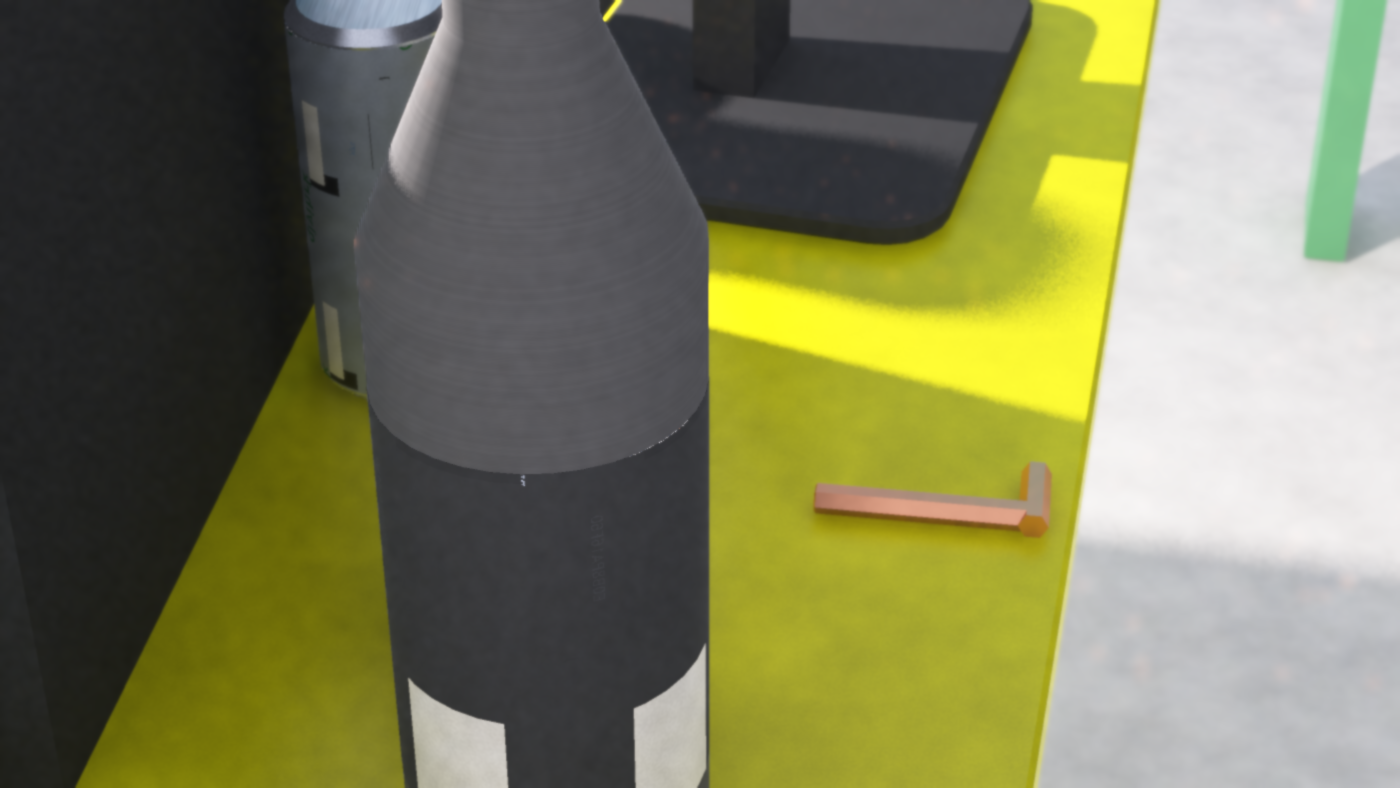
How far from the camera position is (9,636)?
24.36 inches

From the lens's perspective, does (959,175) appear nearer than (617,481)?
No

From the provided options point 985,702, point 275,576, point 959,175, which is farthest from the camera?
point 959,175

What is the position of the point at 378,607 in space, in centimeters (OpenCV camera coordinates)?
(-9.4, 6.2, 71.8)

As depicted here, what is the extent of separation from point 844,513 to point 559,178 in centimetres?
28.2

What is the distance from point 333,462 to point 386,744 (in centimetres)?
13.6

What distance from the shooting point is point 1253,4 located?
295.4cm

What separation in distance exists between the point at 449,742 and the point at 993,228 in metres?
0.397

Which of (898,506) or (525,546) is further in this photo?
(898,506)

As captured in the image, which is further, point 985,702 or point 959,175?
point 959,175

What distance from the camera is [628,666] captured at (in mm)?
553

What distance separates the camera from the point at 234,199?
0.758 meters

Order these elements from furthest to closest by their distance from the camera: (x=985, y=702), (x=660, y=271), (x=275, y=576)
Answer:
1. (x=275, y=576)
2. (x=985, y=702)
3. (x=660, y=271)

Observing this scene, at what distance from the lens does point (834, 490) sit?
75.2 centimetres

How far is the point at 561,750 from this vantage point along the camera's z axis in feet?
1.837

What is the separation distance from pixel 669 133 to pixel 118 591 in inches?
13.34

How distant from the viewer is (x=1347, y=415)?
2229 mm

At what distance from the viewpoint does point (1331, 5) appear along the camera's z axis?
295.1 cm

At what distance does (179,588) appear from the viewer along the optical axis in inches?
28.58

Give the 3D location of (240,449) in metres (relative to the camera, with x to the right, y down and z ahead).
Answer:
(-0.146, 0.018, 0.783)

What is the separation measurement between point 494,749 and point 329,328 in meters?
0.266

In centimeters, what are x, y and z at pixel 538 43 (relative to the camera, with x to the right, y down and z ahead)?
(-3.2, -6.9, 48.6)

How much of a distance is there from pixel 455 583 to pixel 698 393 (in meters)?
0.068
